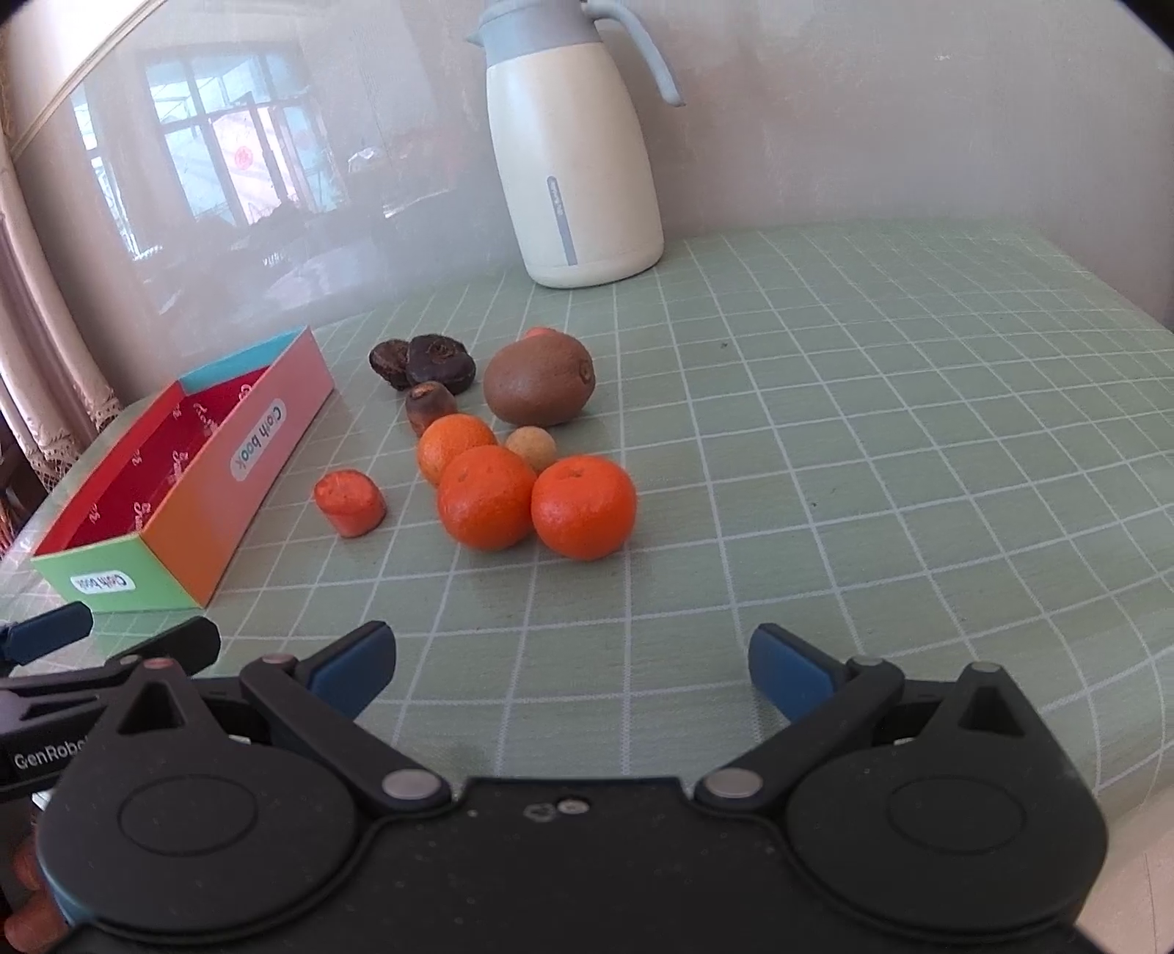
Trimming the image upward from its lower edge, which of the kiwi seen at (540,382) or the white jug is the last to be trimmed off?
The white jug
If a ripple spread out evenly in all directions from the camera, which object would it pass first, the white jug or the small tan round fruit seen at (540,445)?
The small tan round fruit
